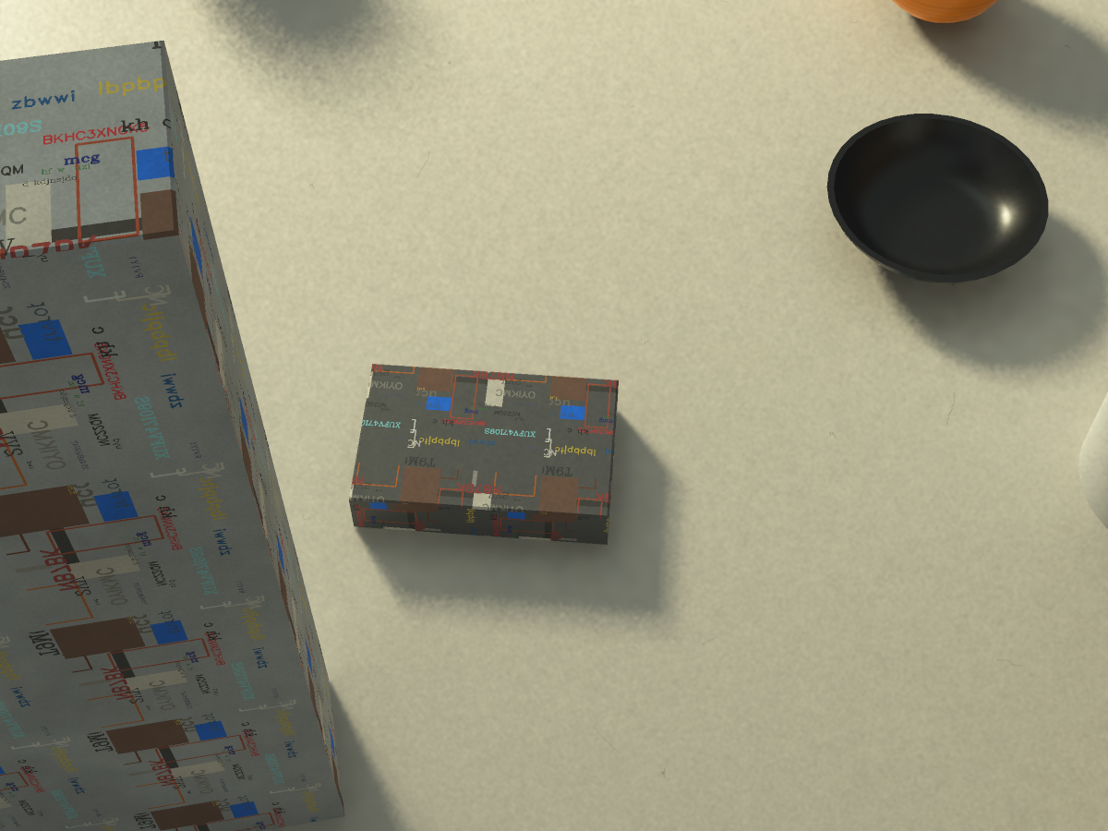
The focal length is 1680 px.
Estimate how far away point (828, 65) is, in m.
0.800
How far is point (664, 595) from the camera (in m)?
0.643
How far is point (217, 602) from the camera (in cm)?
45.0
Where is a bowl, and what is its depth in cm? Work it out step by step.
Pixel: (937, 198)
Opposite edges: (828, 198), (1047, 198)
Span in pixels = 1047 − 828 = 219 px
True span ≈ 9.4 cm
Depth = focal length × true span ÷ span in pixels = 1680 × 9.4 ÷ 219 = 72.1 cm
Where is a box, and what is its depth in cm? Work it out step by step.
Pixel: (486, 454)
Opposite edges: (358, 444), (612, 462)
Span in pixels = √((612 − 358)² + (462 − 444)²) = 255 px
True span ≈ 9.9 cm
Depth = focal length × true span ÷ span in pixels = 1680 × 9.9 ÷ 255 = 65.2 cm
